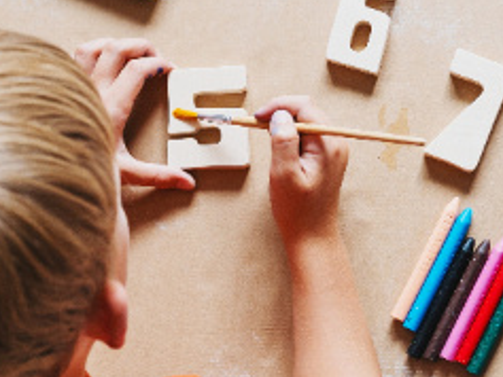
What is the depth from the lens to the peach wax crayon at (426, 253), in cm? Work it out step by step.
Edge pixels: (458, 197), (394, 321)
True span across the line of sight: about 13.7 cm
Apparent span = sqrt((458 - 394)^2 + (321 - 197)^2) = 140 px
Focal length: about 1090 px
Distance = focal length * true span / apparent span = 1090 * 13.7 / 140 = 106.7 cm
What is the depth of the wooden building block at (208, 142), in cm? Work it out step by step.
Edge pixels: (208, 67), (208, 169)
True span across the line of sight: about 10.2 cm
Apparent span = 169 - 67 = 102 px
Distance = focal length * true span / apparent span = 1090 * 10.2 / 102 = 109.0 cm
